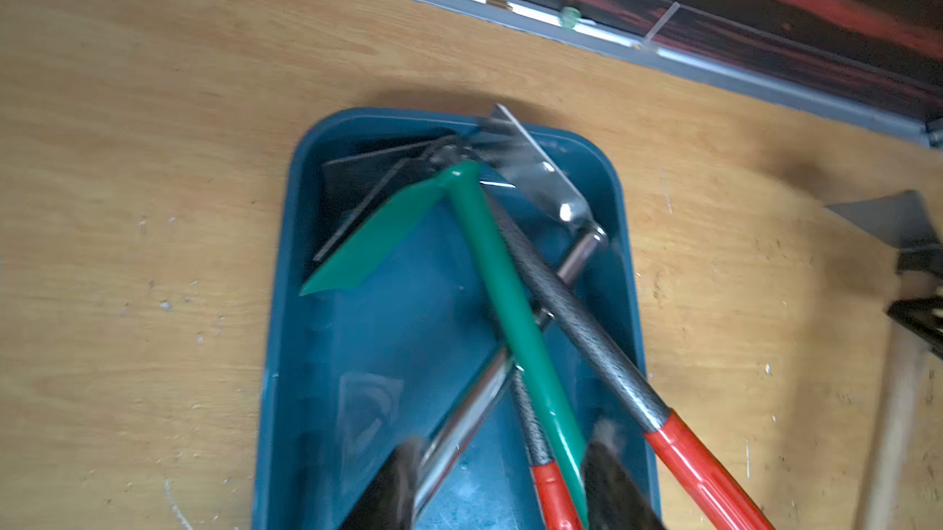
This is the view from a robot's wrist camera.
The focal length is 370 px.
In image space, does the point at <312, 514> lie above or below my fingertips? below
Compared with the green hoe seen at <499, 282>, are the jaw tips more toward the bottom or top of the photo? bottom
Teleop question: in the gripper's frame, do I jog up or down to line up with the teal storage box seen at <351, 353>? down
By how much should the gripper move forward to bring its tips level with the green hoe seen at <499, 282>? 14.0 centimetres
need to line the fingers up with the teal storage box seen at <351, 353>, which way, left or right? left
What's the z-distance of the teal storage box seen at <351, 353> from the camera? 28.9 centimetres
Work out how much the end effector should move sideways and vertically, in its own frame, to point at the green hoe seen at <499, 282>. right by 0.7 centimetres; down by 3.7 centimetres
